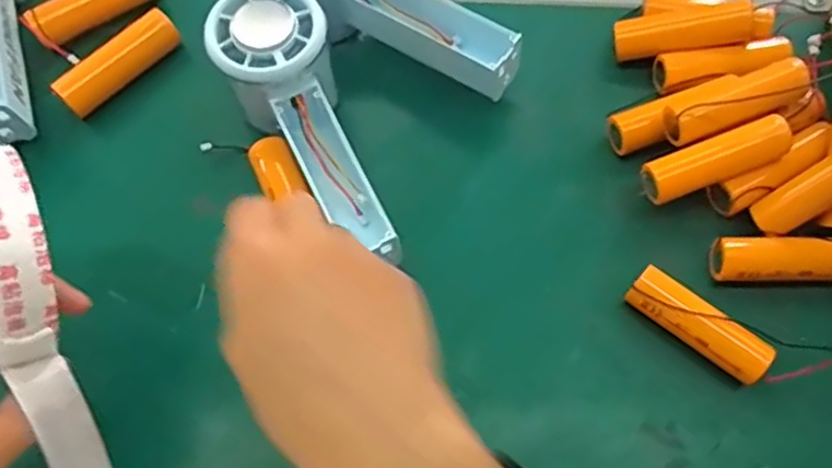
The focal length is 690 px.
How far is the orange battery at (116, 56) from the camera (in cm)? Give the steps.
Edges: (64, 103), (171, 21)
Real size: about 7.5 cm
Size in pixels = sqrt((171 - 64)^2 + (103 - 21)^2) = 135 px
Depth = focal length * real size / size in pixels = 690 * 7.5 / 135 = 38.3 cm
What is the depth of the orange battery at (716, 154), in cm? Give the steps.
Edges: (643, 189), (792, 132)
Real size: about 8.0 cm
Size in pixels = sqrt((792 - 643)^2 + (189 - 132)^2) = 160 px
Depth = focal length * real size / size in pixels = 690 * 8.0 / 160 = 34.5 cm
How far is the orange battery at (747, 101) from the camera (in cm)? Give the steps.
Edges: (665, 131), (810, 72)
Real size: about 8.0 cm
Size in pixels = sqrt((810 - 665)^2 + (131 - 72)^2) = 157 px
Depth = focal length * real size / size in pixels = 690 * 8.0 / 157 = 35.2 cm
